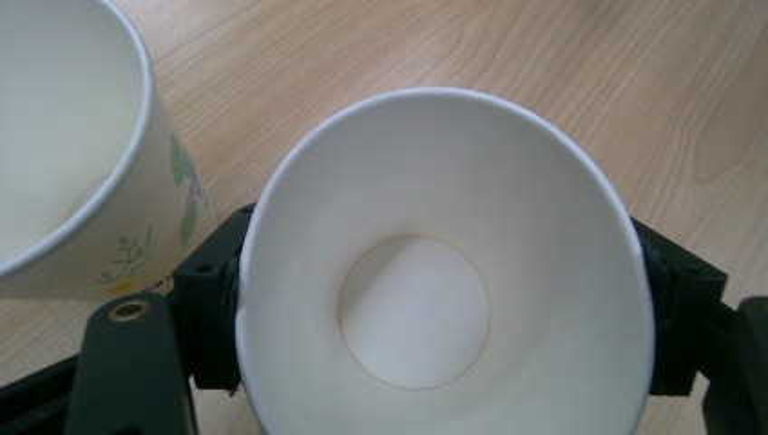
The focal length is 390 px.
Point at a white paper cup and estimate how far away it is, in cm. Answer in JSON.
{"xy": [444, 272], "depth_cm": 13.5}
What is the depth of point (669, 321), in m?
0.069
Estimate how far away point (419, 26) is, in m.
0.192
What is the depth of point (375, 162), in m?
0.092
